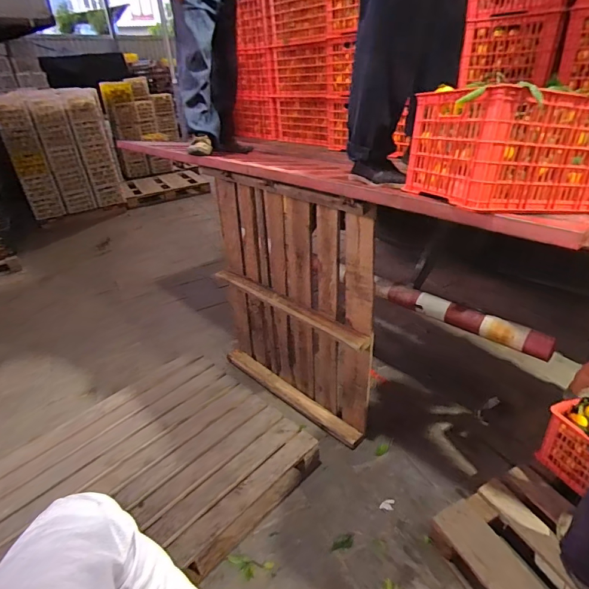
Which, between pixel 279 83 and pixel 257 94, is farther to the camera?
pixel 257 94

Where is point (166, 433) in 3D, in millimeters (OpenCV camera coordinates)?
(-608, 659, 1847)

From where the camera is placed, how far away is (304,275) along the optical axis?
1.761 metres

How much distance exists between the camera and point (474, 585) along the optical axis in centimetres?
131.3

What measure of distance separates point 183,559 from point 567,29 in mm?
2167

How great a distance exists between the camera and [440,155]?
1032 millimetres

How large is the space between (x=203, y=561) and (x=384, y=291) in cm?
142.1

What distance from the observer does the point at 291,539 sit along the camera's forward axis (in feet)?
4.864

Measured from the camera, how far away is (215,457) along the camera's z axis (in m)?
1.675

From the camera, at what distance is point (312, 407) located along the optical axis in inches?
79.32

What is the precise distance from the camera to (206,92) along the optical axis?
180.2cm

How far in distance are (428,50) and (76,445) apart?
2117mm

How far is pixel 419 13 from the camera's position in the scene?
101.1 cm

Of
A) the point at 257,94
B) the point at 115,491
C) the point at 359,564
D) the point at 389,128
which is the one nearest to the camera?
the point at 389,128

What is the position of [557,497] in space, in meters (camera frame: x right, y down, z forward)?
(0.924, 0.716, 1.370)

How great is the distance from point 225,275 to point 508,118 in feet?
5.266

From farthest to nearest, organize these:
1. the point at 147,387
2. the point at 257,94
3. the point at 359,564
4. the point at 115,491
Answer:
the point at 257,94 > the point at 147,387 > the point at 115,491 > the point at 359,564

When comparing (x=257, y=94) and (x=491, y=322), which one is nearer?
(x=491, y=322)

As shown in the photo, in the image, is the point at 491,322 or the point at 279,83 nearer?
the point at 491,322

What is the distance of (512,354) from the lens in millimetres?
2354

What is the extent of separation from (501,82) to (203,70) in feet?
4.527

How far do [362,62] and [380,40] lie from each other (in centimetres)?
7.4

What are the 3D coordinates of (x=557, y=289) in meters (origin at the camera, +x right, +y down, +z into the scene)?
(1.452, -0.028, 2.154)
